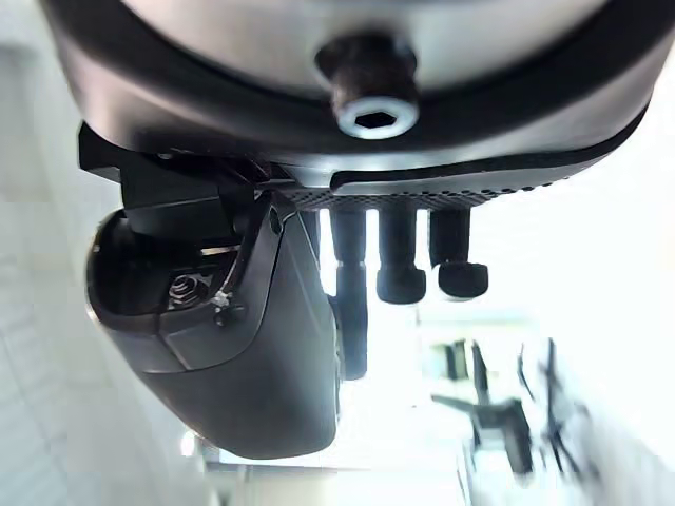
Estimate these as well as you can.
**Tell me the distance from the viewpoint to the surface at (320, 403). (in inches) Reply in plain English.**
Measured from the camera, the surface at (320, 403) is 3 inches away.

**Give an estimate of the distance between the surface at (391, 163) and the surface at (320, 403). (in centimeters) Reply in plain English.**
Measured point to point, the surface at (391, 163) and the surface at (320, 403) are 6 centimeters apart.

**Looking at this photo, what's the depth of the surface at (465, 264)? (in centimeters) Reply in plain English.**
The z-distance from the camera to the surface at (465, 264) is 13 centimeters.

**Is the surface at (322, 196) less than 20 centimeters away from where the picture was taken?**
yes

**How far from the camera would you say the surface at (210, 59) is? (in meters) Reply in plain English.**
The camera is separated from the surface at (210, 59) by 0.04 meters.

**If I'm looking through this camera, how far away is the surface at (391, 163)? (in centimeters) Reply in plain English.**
From where the picture was taken, the surface at (391, 163) is about 6 centimeters away.

